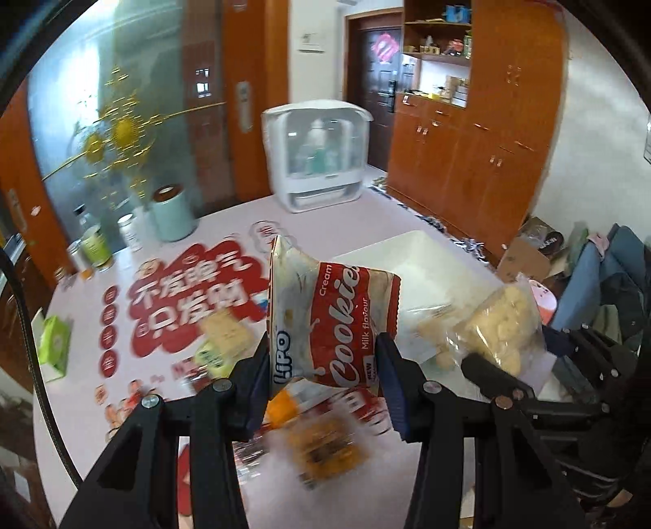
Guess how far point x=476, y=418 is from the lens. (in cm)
approx. 6.0 cm
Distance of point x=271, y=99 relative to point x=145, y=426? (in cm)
approx. 75.1 cm
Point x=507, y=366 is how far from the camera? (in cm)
approx. 11.6 cm
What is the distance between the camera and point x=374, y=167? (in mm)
approx. 2955 mm
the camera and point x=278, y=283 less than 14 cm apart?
yes
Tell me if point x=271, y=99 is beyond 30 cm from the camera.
yes
